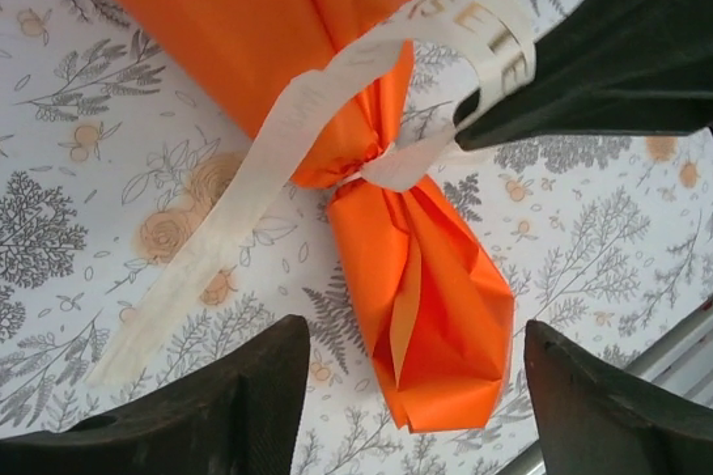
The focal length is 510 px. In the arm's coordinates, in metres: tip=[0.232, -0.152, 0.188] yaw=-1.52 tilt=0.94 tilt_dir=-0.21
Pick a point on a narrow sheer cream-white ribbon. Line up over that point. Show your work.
Narrow sheer cream-white ribbon: at (466, 15)
Spot straight below the gripper: (322, 301)
Gap right in the picture ≈ 0.002 m
Gap up in the picture ≈ 0.076 m
Picture right, in the arm's axes = (cos(yaw), sin(yaw)) = (cos(-1.52), sin(-1.52)) = (0.051, -0.999)
Picture up, in the arm's axes = (-sin(yaw), cos(yaw)) = (0.999, 0.051)
Move = gap right × picture right + gap up × picture up = 0.002 × (0.051, -0.999) + 0.076 × (0.999, 0.051) = (0.076, 0.002) m
Goal = tip + move = (0.232, -0.152) + (0.076, 0.002) = (0.308, -0.150) m
Length of the move = √(0.076² + 0.002²) = 0.076 m
Lined up before moving (within 0.02 m)? 0.076 ≥ 0.02, so no
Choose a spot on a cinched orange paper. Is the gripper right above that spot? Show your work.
Cinched orange paper: at (249, 20)
Spot straight below the gripper: (322, 301)
Gap right in the picture ≈ -0.046 m
Gap up in the picture ≈ 0.133 m
Picture right, in the arm's axes = (cos(yaw), sin(yaw)) = (cos(-1.52), sin(-1.52)) = (0.051, -0.999)
Picture up, in the arm's axes = (-sin(yaw), cos(yaw)) = (0.999, 0.051)
Move = gap right × picture right + gap up × picture up = -0.046 × (0.051, -0.999) + 0.133 × (0.999, 0.051) = (0.131, 0.053) m
Goal = tip + move = (0.232, -0.152) + (0.131, 0.053) = (0.363, -0.099) m
Length of the move = √(0.131² + 0.053²) = 0.141 m
Lined up (within 0.02 m)? 0.141 ≥ 0.02, so no
